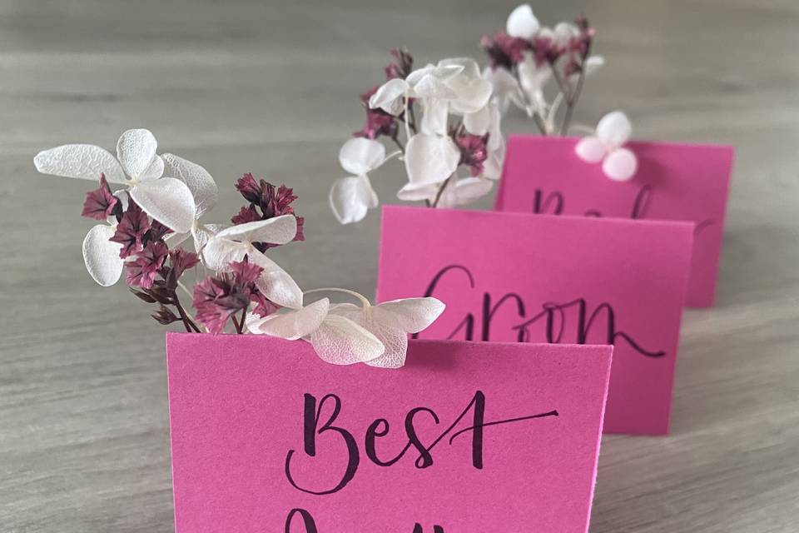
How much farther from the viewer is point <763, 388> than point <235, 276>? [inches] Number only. 4.2
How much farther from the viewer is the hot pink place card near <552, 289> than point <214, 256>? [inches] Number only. 3.1
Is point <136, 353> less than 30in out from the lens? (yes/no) yes
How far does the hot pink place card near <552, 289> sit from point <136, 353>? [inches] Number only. 5.0
